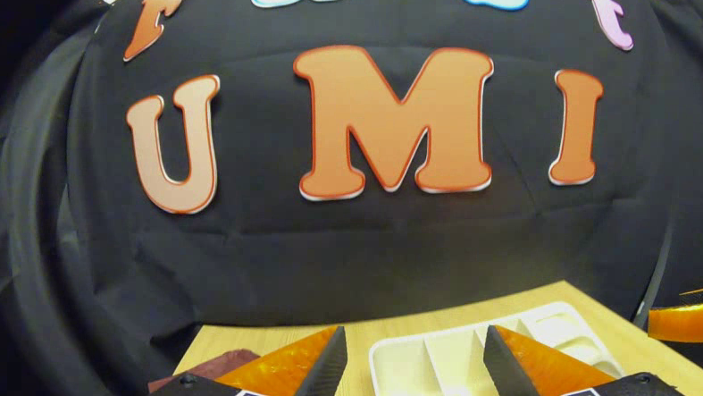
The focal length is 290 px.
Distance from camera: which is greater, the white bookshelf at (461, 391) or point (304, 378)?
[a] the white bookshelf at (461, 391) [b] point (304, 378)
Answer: [a]
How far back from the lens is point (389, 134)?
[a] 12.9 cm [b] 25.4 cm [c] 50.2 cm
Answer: [c]
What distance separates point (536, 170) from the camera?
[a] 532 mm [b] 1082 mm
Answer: [a]
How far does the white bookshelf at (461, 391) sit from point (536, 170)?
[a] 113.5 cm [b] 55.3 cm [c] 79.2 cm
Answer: [b]
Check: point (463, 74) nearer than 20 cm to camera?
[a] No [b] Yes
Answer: [a]
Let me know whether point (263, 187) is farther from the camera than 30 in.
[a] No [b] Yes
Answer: [a]
